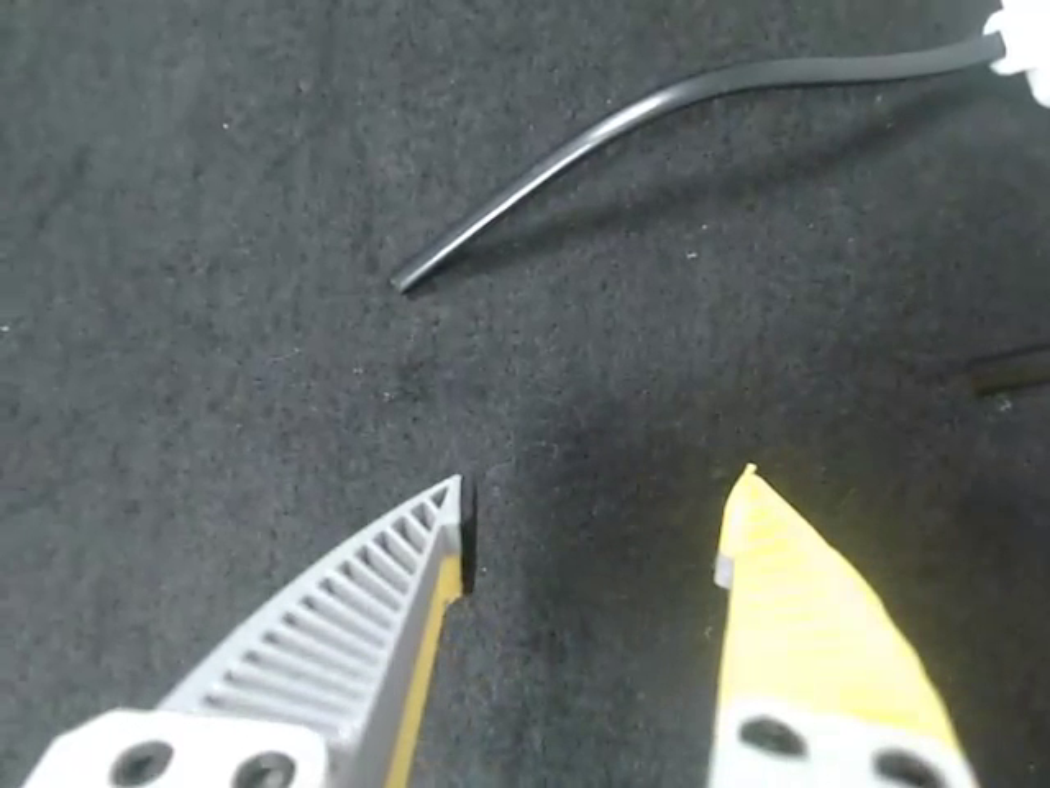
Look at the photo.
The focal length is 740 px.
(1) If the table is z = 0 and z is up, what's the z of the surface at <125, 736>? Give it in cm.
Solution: approximately 8.2 centimeters
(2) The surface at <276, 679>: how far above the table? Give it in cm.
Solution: approximately 7.0 centimeters
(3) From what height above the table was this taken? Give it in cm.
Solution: approximately 15.3 centimeters
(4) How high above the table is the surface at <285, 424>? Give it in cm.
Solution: approximately 0.0 centimeters
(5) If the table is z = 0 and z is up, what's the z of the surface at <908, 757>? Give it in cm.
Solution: approximately 7.9 centimeters
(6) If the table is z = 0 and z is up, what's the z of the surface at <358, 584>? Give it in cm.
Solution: approximately 5.3 centimeters
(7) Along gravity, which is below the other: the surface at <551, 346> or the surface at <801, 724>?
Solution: the surface at <551, 346>
